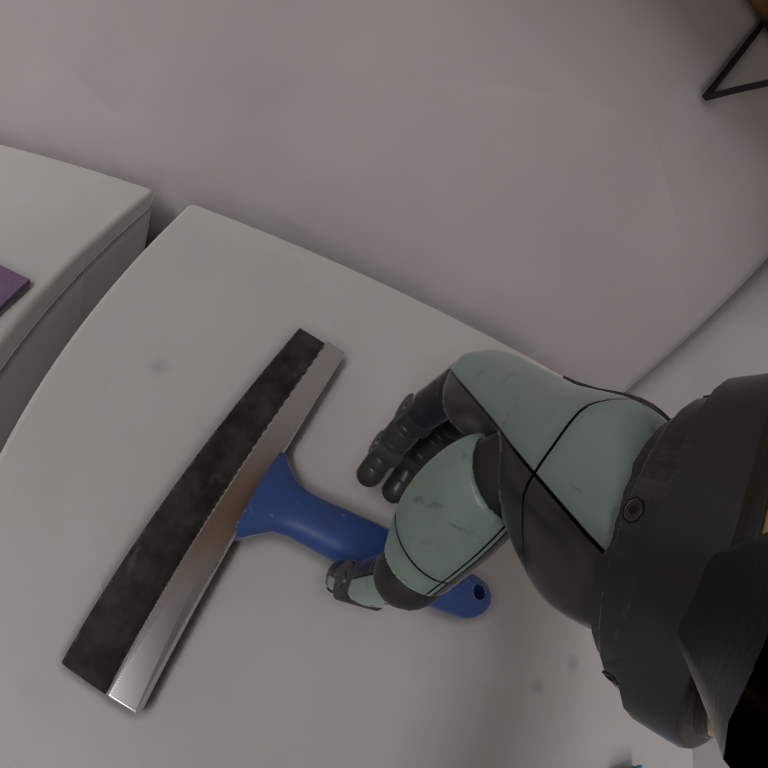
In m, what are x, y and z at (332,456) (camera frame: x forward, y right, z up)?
(0.233, -0.031, -0.044)

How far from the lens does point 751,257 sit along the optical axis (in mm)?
354

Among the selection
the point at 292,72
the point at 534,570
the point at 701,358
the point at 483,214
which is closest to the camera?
the point at 534,570

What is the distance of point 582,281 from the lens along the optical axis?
1.366ft

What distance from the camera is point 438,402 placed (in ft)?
0.50

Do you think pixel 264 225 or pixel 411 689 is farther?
pixel 264 225

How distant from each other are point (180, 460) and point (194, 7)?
37.6 centimetres

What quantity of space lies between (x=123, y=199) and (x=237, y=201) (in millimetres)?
119

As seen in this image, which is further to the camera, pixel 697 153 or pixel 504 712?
pixel 697 153

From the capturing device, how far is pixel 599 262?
39.5cm

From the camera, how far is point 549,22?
0.21 m

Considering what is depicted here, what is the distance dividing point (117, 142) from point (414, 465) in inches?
16.68

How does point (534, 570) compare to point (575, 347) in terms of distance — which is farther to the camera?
point (575, 347)

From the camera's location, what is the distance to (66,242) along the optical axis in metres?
0.21

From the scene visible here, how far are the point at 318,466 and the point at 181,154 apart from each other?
0.33 m

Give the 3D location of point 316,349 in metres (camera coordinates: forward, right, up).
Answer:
(0.269, -0.047, 0.024)

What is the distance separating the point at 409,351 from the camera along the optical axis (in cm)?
34.0

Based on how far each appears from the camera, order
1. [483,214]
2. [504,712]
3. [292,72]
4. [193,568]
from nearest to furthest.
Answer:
1. [193,568]
2. [504,712]
3. [292,72]
4. [483,214]

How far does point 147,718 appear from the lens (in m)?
0.10

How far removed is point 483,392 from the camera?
105 mm

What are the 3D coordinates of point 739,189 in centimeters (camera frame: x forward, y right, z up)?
(29.2, 43.3, 23.7)

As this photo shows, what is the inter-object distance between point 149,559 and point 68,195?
0.32 meters

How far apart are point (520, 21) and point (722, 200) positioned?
1.044 ft
